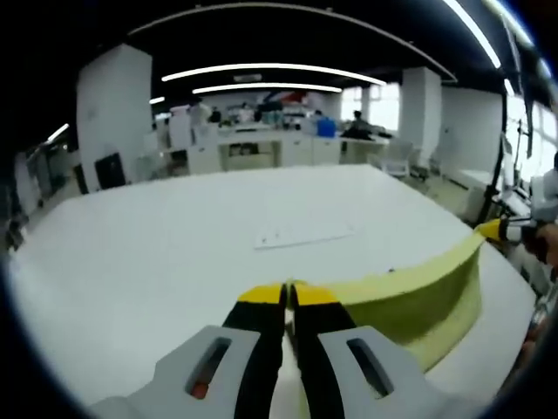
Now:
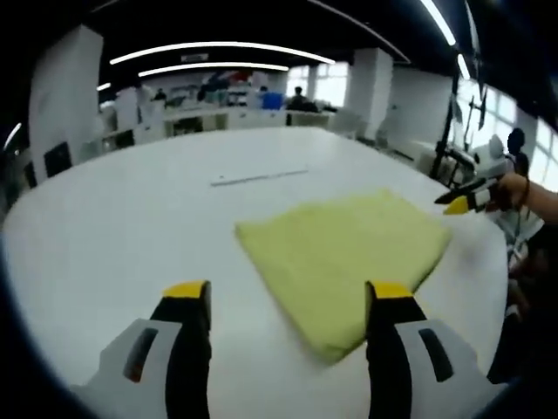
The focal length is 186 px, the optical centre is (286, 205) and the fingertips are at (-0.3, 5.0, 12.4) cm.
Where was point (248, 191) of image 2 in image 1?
[292, 256]
